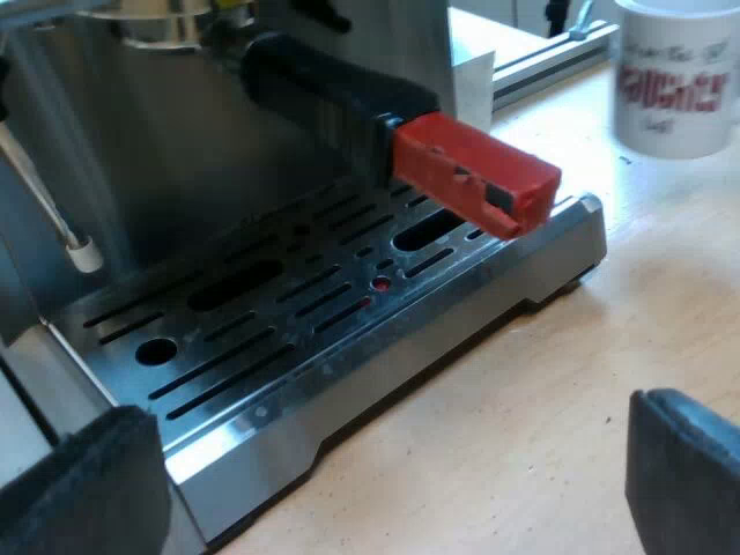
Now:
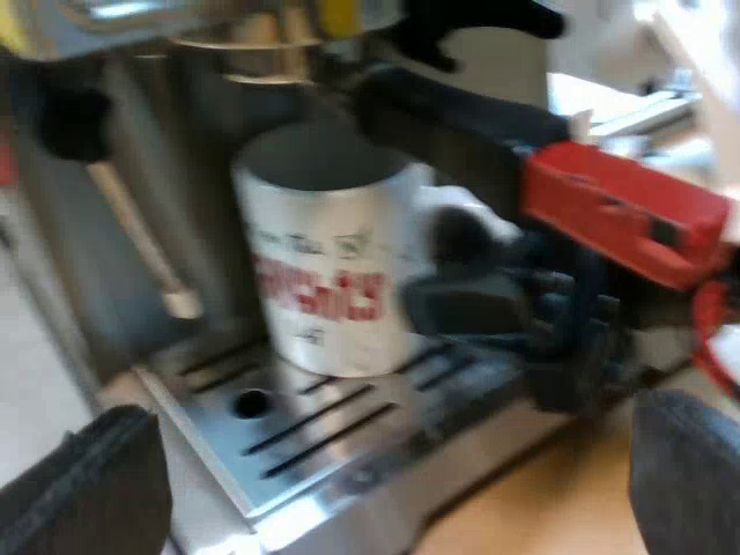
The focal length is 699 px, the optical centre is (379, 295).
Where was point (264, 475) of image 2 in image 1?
[170, 416]
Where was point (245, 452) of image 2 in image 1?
[152, 396]
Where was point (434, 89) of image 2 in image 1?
[315, 61]
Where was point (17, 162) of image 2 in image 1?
out of view
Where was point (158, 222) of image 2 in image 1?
[56, 177]
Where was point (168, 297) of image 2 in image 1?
[70, 253]
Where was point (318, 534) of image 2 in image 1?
[224, 465]
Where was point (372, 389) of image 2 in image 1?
[273, 332]
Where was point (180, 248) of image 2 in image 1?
[80, 202]
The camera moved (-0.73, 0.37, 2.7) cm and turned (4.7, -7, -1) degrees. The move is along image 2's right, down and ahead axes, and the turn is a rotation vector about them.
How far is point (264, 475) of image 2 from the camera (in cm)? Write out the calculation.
In image 1: (170, 416)
Lens distortion: small
Without the rotation = (170, 416) rotated by (-4.7, 7, 1) degrees = (255, 469)
Parallax in x = 255 - 264 = -9 px, too small to triangulate
Depth ≈ 27.9 cm
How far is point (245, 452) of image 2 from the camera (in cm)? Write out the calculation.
In image 1: (152, 396)
Lens distortion: small
Without the rotation = (152, 396) rotated by (-4.7, 7, 1) degrees = (238, 448)
Parallax in x = 238 - 245 = -7 px, too small to triangulate
Depth ≈ 29.0 cm
